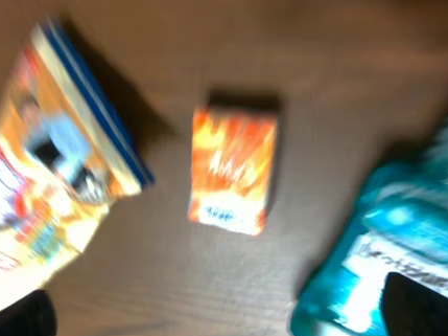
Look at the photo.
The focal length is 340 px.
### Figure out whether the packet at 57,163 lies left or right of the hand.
left

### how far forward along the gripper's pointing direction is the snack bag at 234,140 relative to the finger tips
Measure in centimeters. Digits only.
12.8

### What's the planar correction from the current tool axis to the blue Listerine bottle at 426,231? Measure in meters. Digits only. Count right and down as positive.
0.112, 0.021

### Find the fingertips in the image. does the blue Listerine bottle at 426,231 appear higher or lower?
higher

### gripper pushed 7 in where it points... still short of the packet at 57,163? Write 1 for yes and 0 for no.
0

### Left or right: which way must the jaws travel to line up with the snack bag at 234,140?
right

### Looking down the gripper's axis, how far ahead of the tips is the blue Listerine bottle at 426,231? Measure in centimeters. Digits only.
7.6

